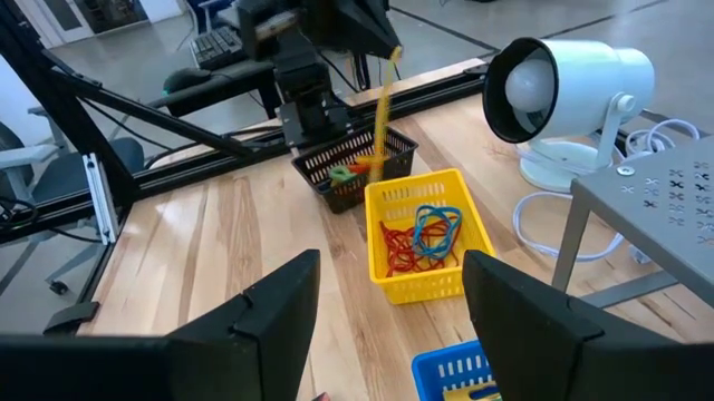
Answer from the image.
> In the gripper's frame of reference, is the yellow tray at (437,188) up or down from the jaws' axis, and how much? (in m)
Down: 0.086 meters
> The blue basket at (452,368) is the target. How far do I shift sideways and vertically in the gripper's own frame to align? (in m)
Right: 0.061 meters and down: 0.156 meters
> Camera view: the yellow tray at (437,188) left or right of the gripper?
Right
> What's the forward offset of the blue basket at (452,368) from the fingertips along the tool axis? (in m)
0.113 meters
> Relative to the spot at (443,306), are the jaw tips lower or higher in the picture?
Higher
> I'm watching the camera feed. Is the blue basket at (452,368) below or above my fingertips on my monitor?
Below
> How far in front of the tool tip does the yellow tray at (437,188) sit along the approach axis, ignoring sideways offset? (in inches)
12.8 inches
